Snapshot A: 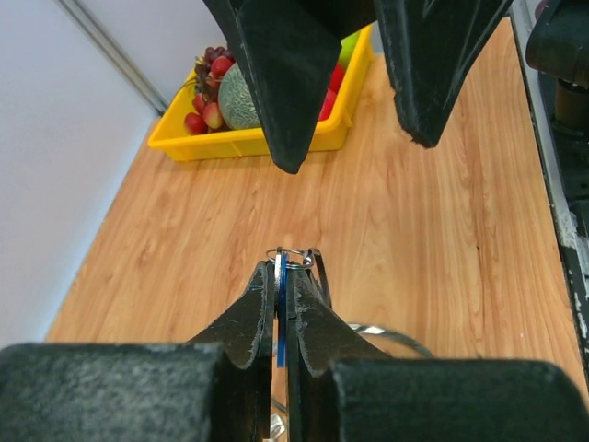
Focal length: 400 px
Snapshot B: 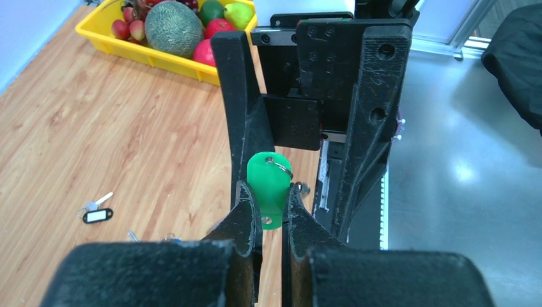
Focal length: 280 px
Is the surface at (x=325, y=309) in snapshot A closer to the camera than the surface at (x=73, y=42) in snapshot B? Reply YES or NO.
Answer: YES
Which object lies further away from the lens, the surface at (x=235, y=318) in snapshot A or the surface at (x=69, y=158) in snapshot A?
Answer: The surface at (x=69, y=158) in snapshot A
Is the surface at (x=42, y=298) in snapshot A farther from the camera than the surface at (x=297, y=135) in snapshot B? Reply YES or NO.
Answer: YES
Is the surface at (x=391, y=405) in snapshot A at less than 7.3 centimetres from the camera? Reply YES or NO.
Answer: YES
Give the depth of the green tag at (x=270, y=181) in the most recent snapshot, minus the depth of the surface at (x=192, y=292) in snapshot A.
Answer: -41.5 centimetres
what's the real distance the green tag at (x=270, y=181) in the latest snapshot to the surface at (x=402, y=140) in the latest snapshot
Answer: 50.8 centimetres
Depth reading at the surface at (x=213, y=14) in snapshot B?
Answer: 66.0 centimetres
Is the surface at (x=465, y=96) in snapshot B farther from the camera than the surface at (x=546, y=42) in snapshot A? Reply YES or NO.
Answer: YES
